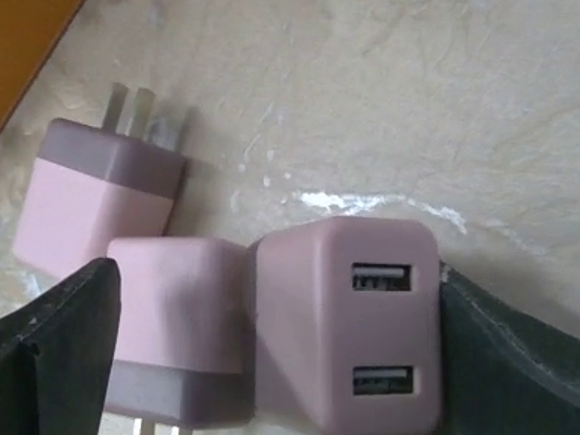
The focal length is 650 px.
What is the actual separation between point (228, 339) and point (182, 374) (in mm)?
13

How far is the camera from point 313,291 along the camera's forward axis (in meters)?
0.119

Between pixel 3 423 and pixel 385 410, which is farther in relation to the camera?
pixel 385 410

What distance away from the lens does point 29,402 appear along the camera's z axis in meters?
0.093

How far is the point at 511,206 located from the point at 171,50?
123mm

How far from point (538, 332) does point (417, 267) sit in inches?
1.23

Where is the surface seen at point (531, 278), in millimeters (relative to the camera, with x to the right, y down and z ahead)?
(52, 13, 142)

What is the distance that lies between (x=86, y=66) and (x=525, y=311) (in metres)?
0.173

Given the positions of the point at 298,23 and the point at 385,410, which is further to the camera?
the point at 298,23

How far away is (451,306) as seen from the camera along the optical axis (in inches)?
4.71

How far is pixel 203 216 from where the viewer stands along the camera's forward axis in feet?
0.631

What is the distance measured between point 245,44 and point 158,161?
4.5 centimetres

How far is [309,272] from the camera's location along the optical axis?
0.121 m

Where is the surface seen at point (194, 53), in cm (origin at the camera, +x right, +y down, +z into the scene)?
(-3.1, -5.3, 20.7)

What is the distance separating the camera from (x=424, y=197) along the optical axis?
0.158 metres

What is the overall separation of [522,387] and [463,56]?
97 mm

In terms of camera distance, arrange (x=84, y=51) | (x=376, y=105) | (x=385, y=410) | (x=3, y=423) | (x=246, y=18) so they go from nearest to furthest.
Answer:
(x=3, y=423) < (x=385, y=410) < (x=376, y=105) < (x=246, y=18) < (x=84, y=51)

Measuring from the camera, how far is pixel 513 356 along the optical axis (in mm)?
90

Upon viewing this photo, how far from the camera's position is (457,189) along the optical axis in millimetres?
154

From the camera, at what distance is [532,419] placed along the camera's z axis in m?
0.083

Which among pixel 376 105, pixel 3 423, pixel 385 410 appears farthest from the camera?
pixel 376 105

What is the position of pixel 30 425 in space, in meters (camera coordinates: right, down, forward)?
(-0.038, 0.030, 0.094)

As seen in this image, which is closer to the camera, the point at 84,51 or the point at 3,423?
the point at 3,423
